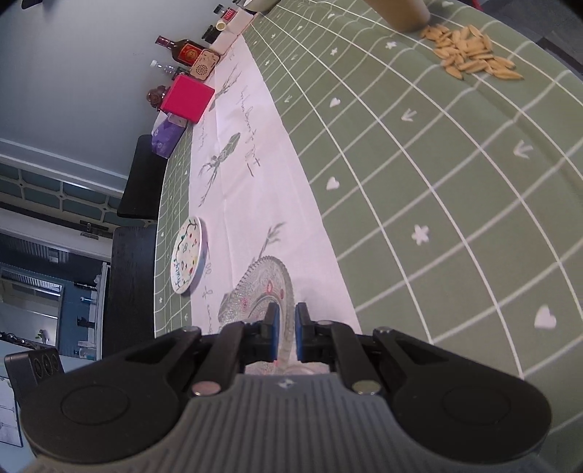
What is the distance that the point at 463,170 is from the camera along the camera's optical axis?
0.156m

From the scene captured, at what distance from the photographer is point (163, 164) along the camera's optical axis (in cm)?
90.7

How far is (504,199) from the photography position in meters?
0.131

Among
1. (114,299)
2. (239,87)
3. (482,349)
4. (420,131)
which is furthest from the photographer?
(114,299)

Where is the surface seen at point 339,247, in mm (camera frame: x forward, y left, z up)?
(230, -45, -2)

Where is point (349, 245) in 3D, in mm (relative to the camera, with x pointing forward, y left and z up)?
(221, -52, 0)

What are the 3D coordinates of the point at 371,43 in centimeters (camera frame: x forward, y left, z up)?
(24.7, -10.0, 24.0)

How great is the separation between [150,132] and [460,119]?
1.259 m

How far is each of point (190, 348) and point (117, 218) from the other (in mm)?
2063

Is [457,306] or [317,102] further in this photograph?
[317,102]

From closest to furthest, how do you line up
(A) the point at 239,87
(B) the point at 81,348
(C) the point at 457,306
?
(C) the point at 457,306 < (A) the point at 239,87 < (B) the point at 81,348

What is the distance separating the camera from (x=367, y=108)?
236 millimetres

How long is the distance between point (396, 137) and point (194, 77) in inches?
36.49

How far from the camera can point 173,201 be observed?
2.184 ft

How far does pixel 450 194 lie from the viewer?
0.532 feet

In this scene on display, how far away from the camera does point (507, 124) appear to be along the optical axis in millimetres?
130

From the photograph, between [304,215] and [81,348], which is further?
[81,348]

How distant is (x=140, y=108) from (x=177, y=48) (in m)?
0.341

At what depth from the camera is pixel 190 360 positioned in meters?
0.072

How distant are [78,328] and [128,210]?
6.010ft

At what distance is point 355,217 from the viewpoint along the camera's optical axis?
0.732 feet

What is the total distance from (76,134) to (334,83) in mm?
1298

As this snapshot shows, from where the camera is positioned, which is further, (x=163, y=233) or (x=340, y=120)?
(x=163, y=233)
